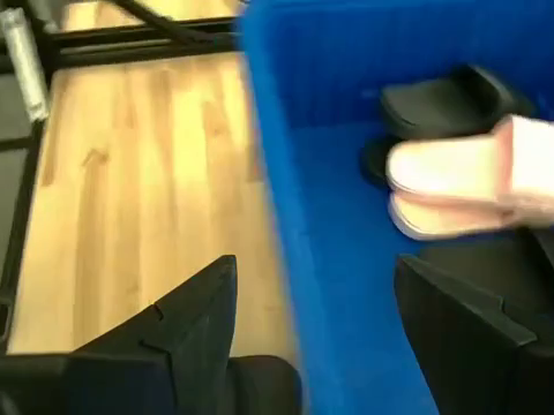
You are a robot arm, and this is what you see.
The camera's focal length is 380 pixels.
Is pixel (103,150) more remote from the camera than pixel (421,43)?
Yes
How far away does pixel (16,53) sit from the point where this was shot?
About 577 millimeters
How far from the camera would you say pixel (491,100) is?
About 454 millimeters
is pixel (161,180) closer than 320 millimeters to the camera
No
what is distance of pixel (57,75) to the camera
About 650 millimeters
What's the camera depth reading for pixel (386,334)?
About 420 millimeters
